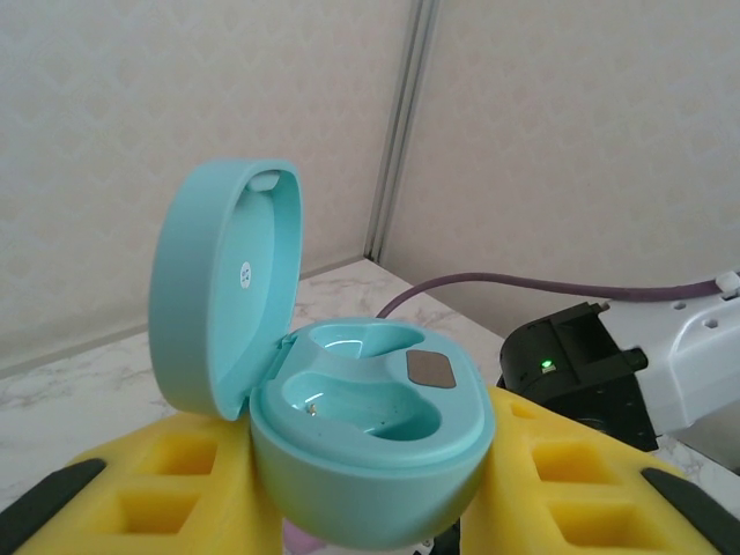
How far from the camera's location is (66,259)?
544 millimetres

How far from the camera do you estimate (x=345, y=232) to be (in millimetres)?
941

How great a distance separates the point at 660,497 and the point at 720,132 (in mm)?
695

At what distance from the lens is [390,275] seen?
0.920 metres

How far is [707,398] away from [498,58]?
0.668m

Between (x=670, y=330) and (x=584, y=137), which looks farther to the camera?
(x=584, y=137)

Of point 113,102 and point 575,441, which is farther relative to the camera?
point 113,102

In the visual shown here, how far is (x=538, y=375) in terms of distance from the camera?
0.239 m

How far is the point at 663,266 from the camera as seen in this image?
65.9 centimetres

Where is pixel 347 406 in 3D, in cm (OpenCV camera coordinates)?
(-0.3, 2.4, 8.3)

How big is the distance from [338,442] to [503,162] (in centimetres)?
78.6

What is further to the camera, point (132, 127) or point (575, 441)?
point (132, 127)

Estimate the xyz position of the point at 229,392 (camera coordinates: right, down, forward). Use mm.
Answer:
(-24, 20, 78)

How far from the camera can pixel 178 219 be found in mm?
68

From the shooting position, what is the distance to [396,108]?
867 millimetres

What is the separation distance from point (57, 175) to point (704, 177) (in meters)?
0.798

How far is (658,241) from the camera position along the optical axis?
655 mm

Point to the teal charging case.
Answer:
(370, 439)
